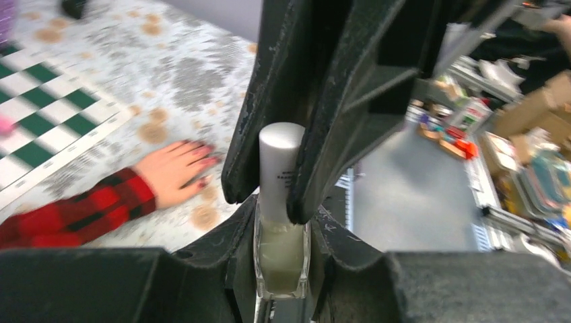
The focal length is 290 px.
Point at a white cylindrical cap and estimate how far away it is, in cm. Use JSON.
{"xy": [280, 134], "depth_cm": 8.5}
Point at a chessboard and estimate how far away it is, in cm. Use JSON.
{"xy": [64, 114], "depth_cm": 44.4}
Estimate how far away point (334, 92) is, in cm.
8.1
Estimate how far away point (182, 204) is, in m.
0.442
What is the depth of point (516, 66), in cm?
120.0
